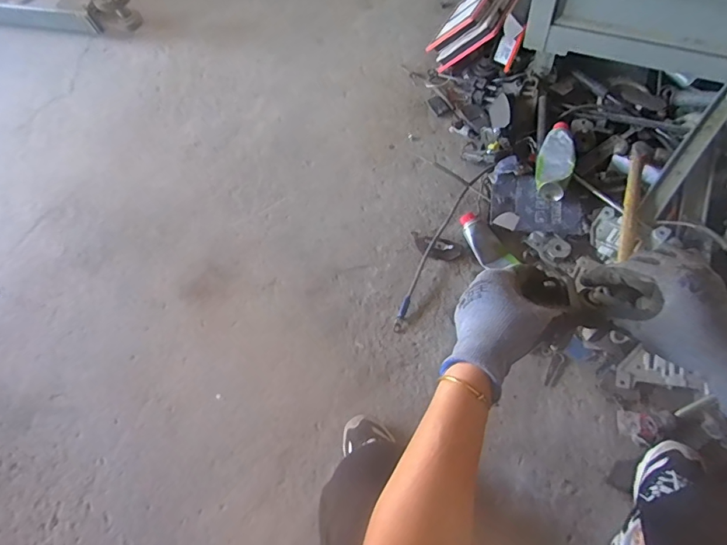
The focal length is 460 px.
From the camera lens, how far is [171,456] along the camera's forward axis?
95.0 cm

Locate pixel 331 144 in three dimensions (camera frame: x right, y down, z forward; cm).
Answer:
(-8.5, -34.1, 121.9)

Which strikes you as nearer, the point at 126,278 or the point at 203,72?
the point at 126,278

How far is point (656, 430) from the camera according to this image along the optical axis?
83.0cm

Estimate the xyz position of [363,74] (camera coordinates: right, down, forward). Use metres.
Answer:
(0.001, -0.563, 1.306)

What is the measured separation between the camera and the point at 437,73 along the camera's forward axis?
125.8 centimetres

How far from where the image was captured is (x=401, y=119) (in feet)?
4.009

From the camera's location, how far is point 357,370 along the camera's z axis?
0.975m

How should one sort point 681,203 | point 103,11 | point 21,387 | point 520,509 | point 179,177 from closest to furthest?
point 520,509
point 681,203
point 21,387
point 179,177
point 103,11

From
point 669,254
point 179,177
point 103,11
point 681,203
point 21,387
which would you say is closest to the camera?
point 669,254

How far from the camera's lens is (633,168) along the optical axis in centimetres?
95.9

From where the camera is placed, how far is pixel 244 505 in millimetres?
903

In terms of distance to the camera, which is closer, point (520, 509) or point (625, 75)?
point (520, 509)

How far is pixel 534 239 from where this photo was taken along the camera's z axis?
3.274 feet

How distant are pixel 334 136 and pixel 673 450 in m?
1.005

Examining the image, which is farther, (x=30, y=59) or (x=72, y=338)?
(x=30, y=59)

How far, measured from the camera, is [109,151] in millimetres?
1299

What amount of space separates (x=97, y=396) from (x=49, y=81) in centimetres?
107.0

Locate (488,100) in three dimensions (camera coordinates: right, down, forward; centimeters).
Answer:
(32.1, -44.2, 117.5)

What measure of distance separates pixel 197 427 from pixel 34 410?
397 millimetres

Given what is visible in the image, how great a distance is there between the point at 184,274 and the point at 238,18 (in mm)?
898

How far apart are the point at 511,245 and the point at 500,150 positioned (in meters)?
0.223

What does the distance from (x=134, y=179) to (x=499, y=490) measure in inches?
45.89
